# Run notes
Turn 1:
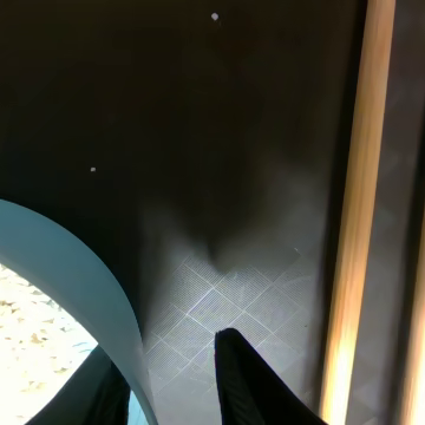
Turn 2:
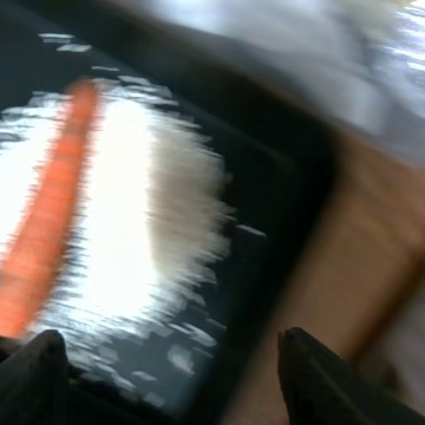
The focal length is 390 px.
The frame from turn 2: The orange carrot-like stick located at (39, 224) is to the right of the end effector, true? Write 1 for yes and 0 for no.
0
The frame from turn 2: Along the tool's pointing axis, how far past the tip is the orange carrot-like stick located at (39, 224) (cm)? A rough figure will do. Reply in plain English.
Approx. 9 cm.
